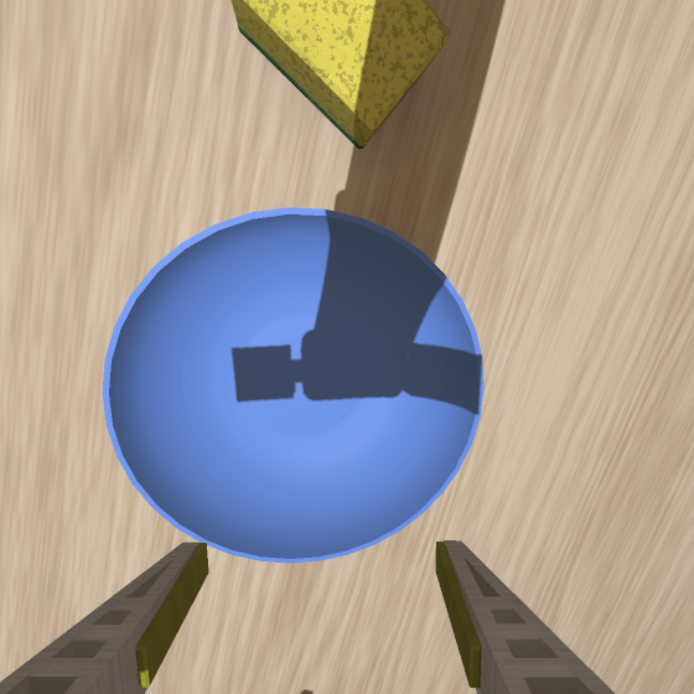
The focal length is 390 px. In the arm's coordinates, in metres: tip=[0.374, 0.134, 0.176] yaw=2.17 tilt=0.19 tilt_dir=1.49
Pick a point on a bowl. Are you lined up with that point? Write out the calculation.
Bowl: at (293, 384)
Going straight down, the gripper lands at: (306, 378)
Offset right in the picture ≈ -0.008 m
Offset up in the picture ≈ -0.004 m
Picture right, in the arm's axes = (cos(yaw), sin(yaw)) = (cos(2.17), sin(2.17)) = (-0.564, 0.826)
Picture up, in the arm's axes = (-sin(yaw), cos(yaw)) = (-0.826, -0.564)
Move = offset right · picture right + offset up · picture up = -0.008 · (-0.564, 0.826) + (-0.004) · (-0.826, -0.564) = (0.008, -0.004) m
Target = tip + move = (0.374, 0.134) + (0.008, -0.004) = (0.382, 0.130) m
Length of the move = √(0.008² + (-0.004)²) = 0.009 m
Lined up (within 0.02 m)? 0.009 < 0.02, so yes
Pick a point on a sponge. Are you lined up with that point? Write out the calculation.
Sponge: at (346, 52)
Going straight down, the gripper lands at: (306, 378)
Offset right in the picture ≈ 0.025 m
Offset up in the picture ≈ 0.166 m
Picture right, in the arm's axes = (cos(yaw), sin(yaw)) = (cos(2.17), sin(2.17)) = (-0.564, 0.826)
Picture up, in the arm's axes = (-sin(yaw), cos(yaw)) = (-0.826, -0.564)
Move = offset right · picture right + offset up · picture up = 0.025 · (-0.564, 0.826) + 0.166 · (-0.826, -0.564) = (-0.151, -0.073) m
Target = tip + move = (0.374, 0.134) + (-0.151, -0.073) = (0.223, 0.061) m
Length of the move = √((-0.151)² + (-0.073)²) = 0.168 m
Lined up (within 0.02 m)? 0.168 ≥ 0.02, so no
